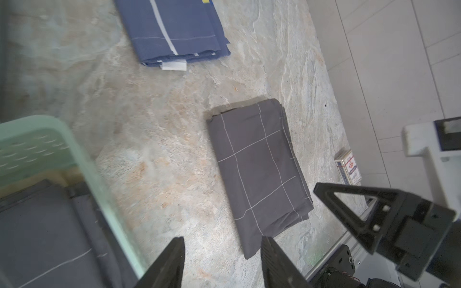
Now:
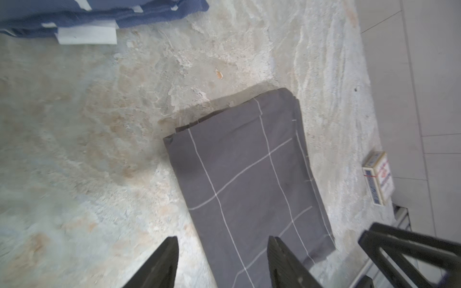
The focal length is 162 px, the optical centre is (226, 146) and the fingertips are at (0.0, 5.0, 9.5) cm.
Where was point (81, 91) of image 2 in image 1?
[167, 92]
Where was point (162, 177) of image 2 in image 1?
[203, 143]
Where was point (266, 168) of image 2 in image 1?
[264, 146]
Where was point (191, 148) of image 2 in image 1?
[222, 125]
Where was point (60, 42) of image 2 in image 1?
[162, 69]
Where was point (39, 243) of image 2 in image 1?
[143, 167]
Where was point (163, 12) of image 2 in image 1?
[208, 56]
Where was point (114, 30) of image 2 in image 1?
[185, 64]
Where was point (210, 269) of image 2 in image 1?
[229, 206]
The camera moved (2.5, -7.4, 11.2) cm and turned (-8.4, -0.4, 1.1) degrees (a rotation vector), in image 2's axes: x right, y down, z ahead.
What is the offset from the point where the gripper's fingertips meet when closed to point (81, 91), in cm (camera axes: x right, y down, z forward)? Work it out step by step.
Same point in image 1: (167, 92)
Lens distortion: small
With the camera's turn undone = (167, 92) rotated by (8.4, 0.4, -1.1) degrees = (163, 65)
Parallax in x = 163 - 81 = 82 px
Pixels from centre = 163 - 226 = -63 px
Depth = (focal length * move right - pixels from centre * move ahead) / parallax = (162 * 2.5 - (-63) * 11.2) / 82 = (405 - (-705.6)) / 82 = 1110.6 / 82 = 13.5 cm
Right of the camera ~ -12.2 cm
Down from the camera ~ -4.4 cm
Offset = (right, down, depth) - fingertips = (-12.2, -4.4, 13.5) - (0.0, 5.0, 9.5) = (-12.2, -9.4, 4.0) cm
Would closing now pinch that exact spot? no
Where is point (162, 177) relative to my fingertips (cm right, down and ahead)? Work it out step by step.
Same point in image 1: (203, 143)
Lens distortion: small
With the camera's turn undone = (203, 143) rotated by (8.4, 0.4, -1.1) degrees = (204, 119)
Parallax in y = 119 - 177 = -58 px
Pixels from centre = 119 - 146 = -27 px
Depth = (focal length * move down - pixels from centre * move ahead) / parallax = (162 * (-7.4) - (-27) * 11.2) / (-58) = (-1198.8 - (-302.4)) / (-58) = -896.4 / (-58) = 15.5 cm
Right of the camera ~ -6.2 cm
Down from the camera ~ 2.8 cm
Offset = (right, down, depth) - fingertips = (-6.2, 2.8, 15.5) - (0.0, 5.0, 9.5) = (-6.2, -2.2, 6.0) cm
Would closing now pinch that exact spot? no
